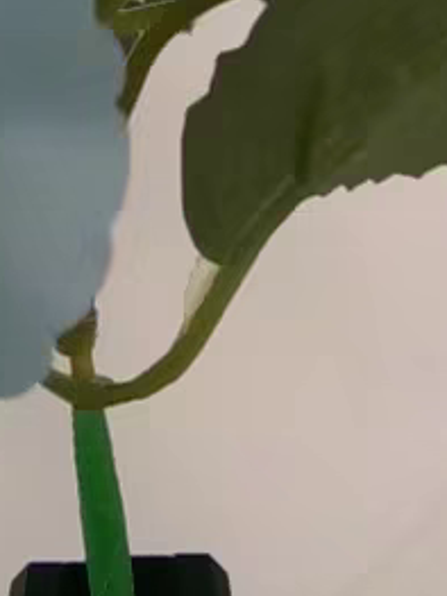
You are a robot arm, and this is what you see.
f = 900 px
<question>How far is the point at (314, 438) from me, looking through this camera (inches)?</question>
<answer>17.2 inches</answer>
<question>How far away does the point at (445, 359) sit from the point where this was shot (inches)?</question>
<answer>17.7 inches</answer>
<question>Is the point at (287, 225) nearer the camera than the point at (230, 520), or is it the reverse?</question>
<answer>the point at (230, 520)</answer>
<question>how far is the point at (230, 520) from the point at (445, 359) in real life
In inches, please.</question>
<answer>5.0 inches</answer>
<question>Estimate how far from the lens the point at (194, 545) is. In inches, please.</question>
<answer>16.4 inches</answer>
